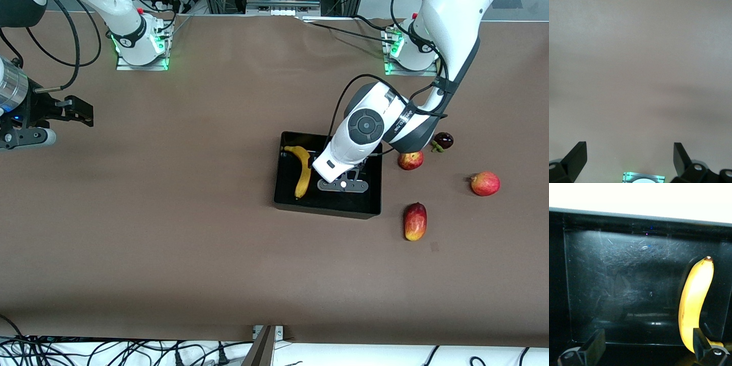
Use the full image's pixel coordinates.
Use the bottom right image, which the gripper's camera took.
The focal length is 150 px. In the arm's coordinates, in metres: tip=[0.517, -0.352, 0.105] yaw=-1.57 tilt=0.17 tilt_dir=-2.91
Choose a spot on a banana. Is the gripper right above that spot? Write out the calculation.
Banana: pixel (695, 297)
Spot straight below the gripper: (650, 293)
Gap right in the image: about 0.073 m
Gap up in the image: about 0.005 m (measured in the arm's xy plane; from this camera angle, the point appears below the landing spot)
Image right, in the arm's axes = (cos(yaw), sin(yaw)) = (cos(-1.57), sin(-1.57)) = (0.001, -1.000)
Image up, in the arm's axes = (-sin(yaw), cos(yaw)) = (1.000, 0.001)
Move = gap right * image right + gap up * image up = 0.073 * (0.001, -1.000) + 0.005 * (1.000, 0.001) = (0.005, -0.073) m
Target = tip + move = (0.517, -0.352) + (0.005, -0.073) = (0.522, -0.425) m
Distance to move = sqrt(0.005^2 + (-0.073)^2) = 0.073 m
Lined up (within 0.02 m)? 0.073 >= 0.02, so no
